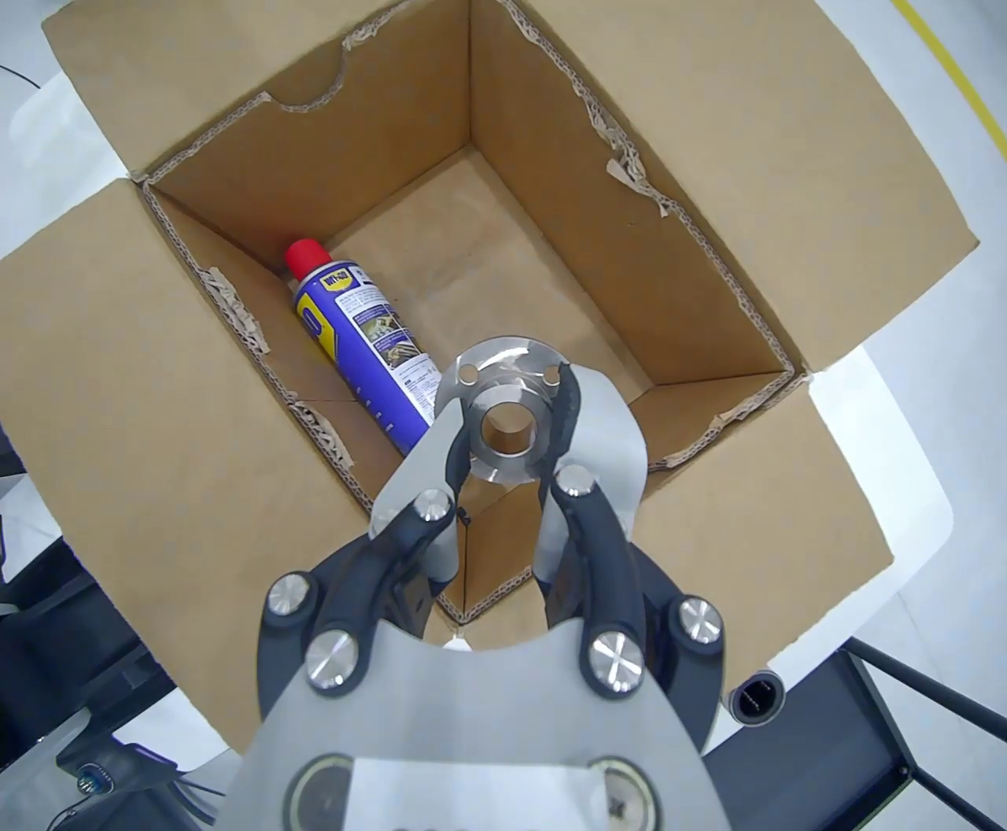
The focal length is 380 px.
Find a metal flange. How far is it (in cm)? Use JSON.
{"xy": [503, 363], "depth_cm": 13.0}
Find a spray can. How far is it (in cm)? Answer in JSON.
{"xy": [358, 331], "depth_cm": 27.5}
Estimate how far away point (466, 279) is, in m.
0.34
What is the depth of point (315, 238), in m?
0.32
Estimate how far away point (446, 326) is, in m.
0.34
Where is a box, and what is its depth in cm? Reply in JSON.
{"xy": [551, 157], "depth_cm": 25.9}
